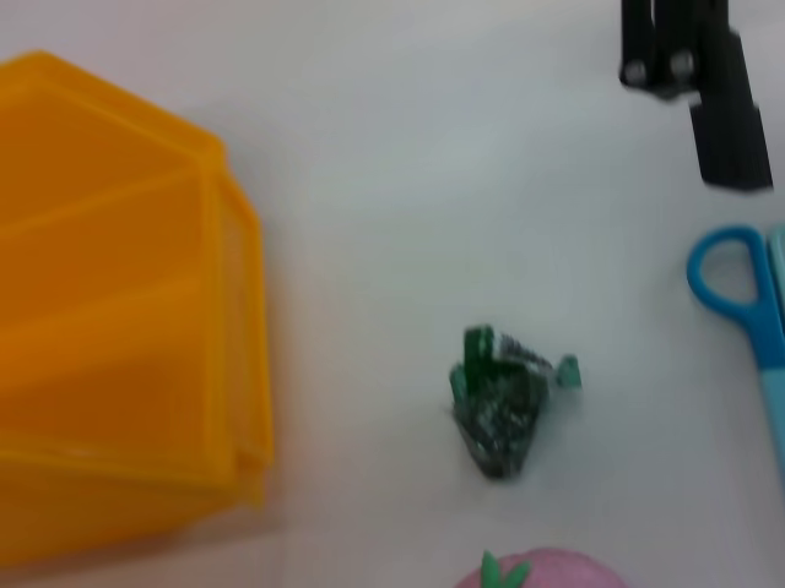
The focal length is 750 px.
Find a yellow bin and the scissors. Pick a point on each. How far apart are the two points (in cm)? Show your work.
Yellow bin: pixel (137, 429), depth ≈ 31.3 cm
Scissors: pixel (758, 317), depth ≈ 25.1 cm
Difference in the image plane ≈ 23.2 cm
Depth difference = 31.3 − 25.1 = 6.2 cm
Straight-line distance = √(difference in the image plane² + depth difference²) = √(23.2² + 6.2²) = 24.0 cm
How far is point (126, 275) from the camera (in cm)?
33.5
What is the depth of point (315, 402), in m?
0.29
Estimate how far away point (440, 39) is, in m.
0.37
